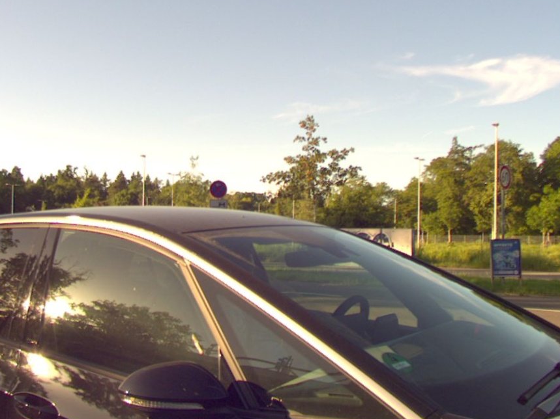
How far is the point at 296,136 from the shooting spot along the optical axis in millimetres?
30047

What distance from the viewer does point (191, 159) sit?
55.5 metres

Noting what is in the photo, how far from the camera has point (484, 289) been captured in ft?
9.24

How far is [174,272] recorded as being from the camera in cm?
302

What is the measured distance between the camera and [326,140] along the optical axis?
99.1 ft

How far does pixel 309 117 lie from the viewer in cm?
2968

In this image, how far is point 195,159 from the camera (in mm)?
55660

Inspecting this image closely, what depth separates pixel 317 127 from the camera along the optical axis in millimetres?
29309
